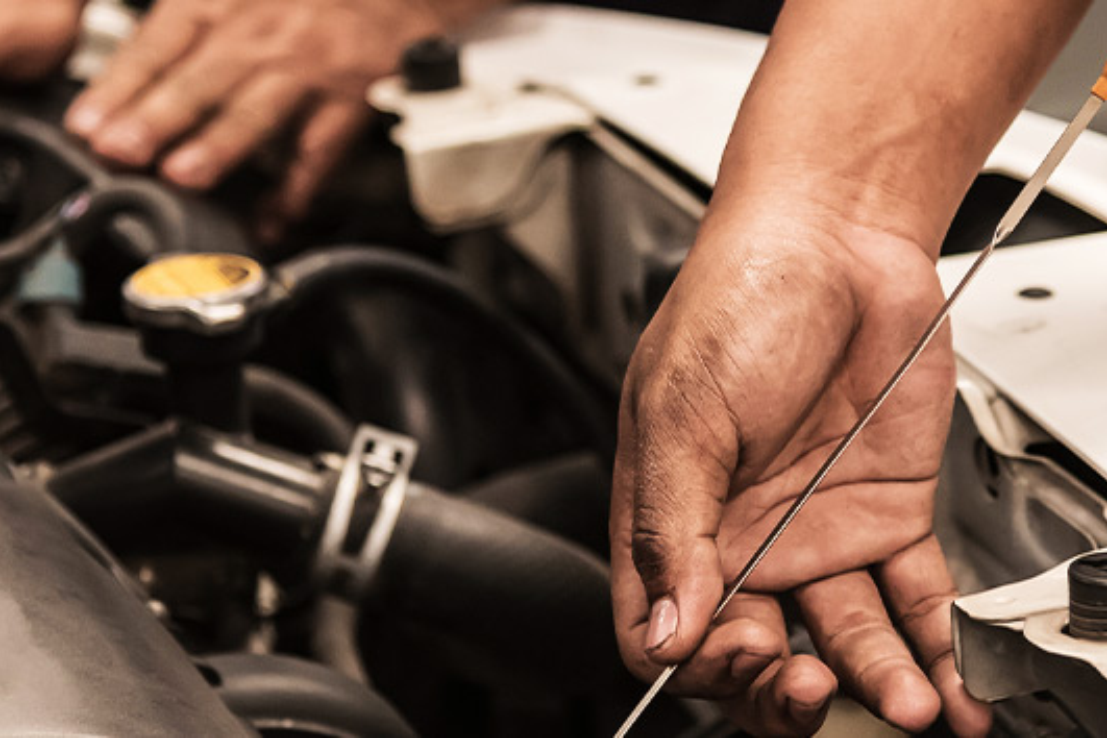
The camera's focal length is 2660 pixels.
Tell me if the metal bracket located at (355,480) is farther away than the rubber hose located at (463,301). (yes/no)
no
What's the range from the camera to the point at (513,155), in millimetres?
roughly 985 mm
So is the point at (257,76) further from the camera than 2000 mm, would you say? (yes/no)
no
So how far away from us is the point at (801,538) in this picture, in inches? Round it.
roughly 29 in
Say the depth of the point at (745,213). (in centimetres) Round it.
roughly 76 cm
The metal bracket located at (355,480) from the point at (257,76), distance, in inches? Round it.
roughly 14 in
